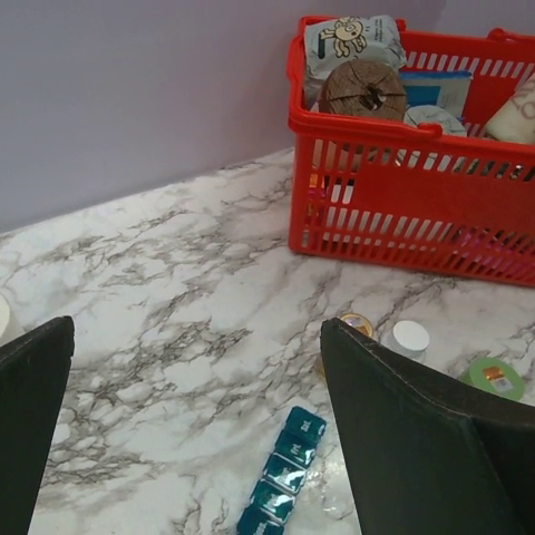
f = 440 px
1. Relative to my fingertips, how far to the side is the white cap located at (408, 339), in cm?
Right by 21.3 centimeters.
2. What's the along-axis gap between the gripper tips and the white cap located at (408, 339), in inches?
Around 6.3 inches.
